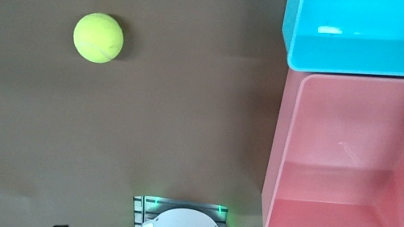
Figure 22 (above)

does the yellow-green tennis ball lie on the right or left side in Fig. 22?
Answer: left
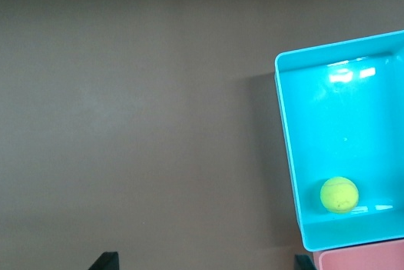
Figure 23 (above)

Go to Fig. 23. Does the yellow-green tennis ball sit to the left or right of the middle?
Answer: right
